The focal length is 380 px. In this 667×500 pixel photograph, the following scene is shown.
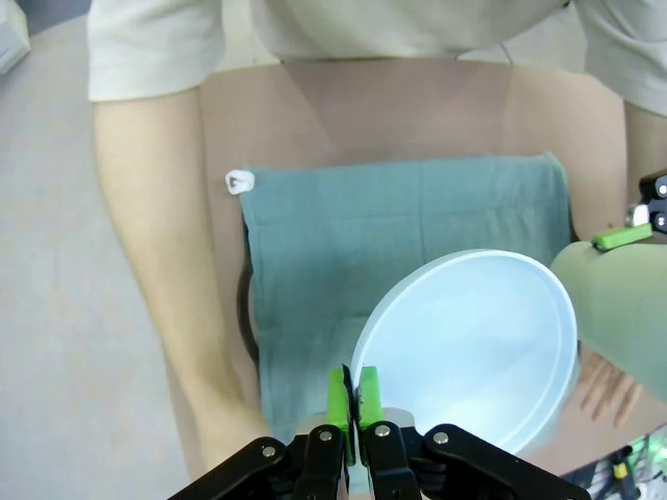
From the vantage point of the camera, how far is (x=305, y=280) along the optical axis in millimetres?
400

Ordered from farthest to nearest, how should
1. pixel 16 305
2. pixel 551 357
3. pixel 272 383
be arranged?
pixel 16 305 > pixel 272 383 > pixel 551 357

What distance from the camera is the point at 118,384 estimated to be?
1.084 metres

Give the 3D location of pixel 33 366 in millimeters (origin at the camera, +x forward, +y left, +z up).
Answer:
(1020, 1051, -387)

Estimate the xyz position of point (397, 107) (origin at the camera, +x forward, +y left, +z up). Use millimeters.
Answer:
(450, -89, 191)

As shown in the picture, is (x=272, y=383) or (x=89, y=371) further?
(x=89, y=371)

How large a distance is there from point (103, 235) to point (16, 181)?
1.562 ft

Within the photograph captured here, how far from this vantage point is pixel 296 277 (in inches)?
15.74

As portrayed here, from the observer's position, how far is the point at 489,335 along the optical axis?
162 millimetres

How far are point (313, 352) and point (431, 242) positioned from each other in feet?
0.603

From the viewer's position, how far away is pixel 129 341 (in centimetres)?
110.5

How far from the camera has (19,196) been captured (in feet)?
3.460

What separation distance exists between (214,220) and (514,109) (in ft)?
1.464

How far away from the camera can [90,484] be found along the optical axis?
1.021 metres

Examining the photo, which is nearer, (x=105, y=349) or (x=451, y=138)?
(x=451, y=138)

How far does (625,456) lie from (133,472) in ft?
4.771

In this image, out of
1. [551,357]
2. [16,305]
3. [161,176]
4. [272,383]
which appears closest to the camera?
[551,357]

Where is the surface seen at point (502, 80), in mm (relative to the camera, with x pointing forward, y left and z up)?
(481, -262, 265)

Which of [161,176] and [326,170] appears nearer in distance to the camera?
[161,176]

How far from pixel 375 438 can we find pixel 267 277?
1.020 ft

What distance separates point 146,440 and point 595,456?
4.194ft

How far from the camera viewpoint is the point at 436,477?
0.093 metres

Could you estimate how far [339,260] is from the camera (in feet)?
1.334
